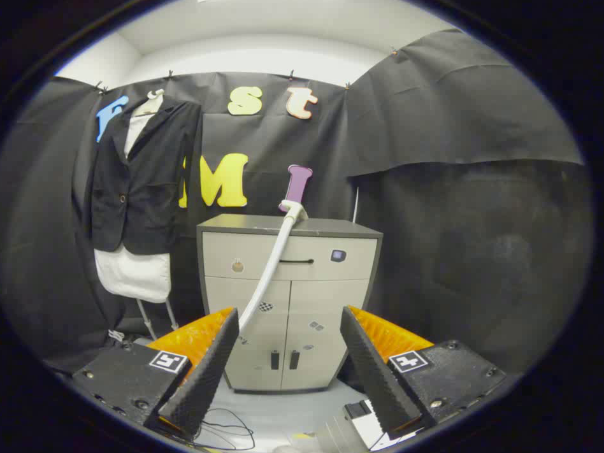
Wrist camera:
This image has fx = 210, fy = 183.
Input: Which of these is closer to the viewer: point x=245, y=150 or point x=165, y=186? Reply in plain English.
Output: Between point x=245, y=150 and point x=165, y=186, the lens is nearest to point x=165, y=186.
Input: What's the 3D distance point x=245, y=150 to point x=425, y=106 in meters? Reply in plain English.
Output: The actual distance between point x=245, y=150 and point x=425, y=106 is close to 0.89 meters.
Input: From the viewpoint of this shot, is point x=330, y=287 under 0.3 meters away? Reply YES or NO.
Output: NO.
Input: Compute the depth of point x=342, y=129 in camera coordinates. In meters, please. Reply in plain English.
Output: In camera coordinates, point x=342, y=129 has a depth of 1.05 meters.
Input: Depth-wise, point x=147, y=139 or point x=412, y=237: which comes first? Reply in plain English.
Output: In the comparison between point x=147, y=139 and point x=412, y=237, the closer to the camera is point x=147, y=139.
Input: What's the depth to point x=425, y=106 in meters? Reply in plain English.
Output: The distance from the camera to point x=425, y=106 is 0.49 meters.
Input: What is the true 3D distance from point x=147, y=139 to point x=342, y=129 in meters? Reply in plain English.
Output: The Euclidean distance from point x=147, y=139 to point x=342, y=129 measures 1.00 meters.
